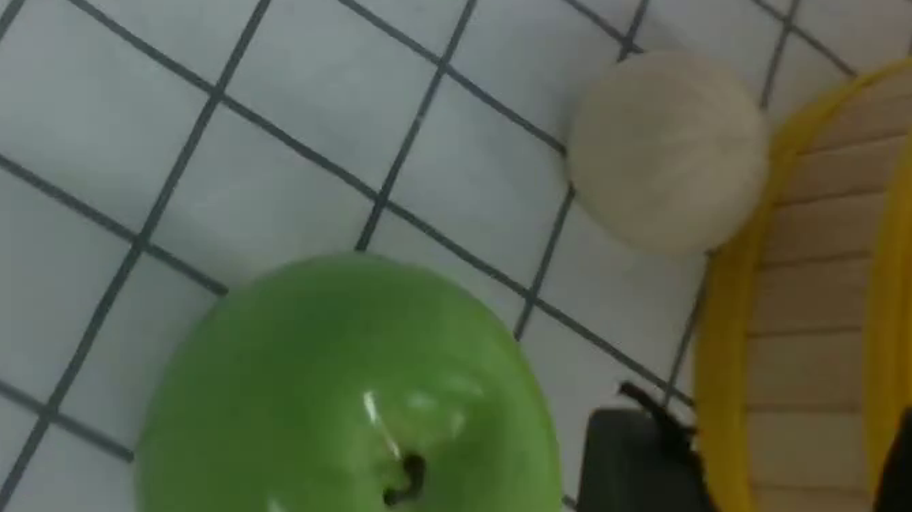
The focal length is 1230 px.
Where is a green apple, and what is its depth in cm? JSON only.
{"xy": [352, 462], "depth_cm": 19.9}
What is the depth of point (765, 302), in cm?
31.1
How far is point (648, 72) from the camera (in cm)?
30.3
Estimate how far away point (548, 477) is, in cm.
21.8
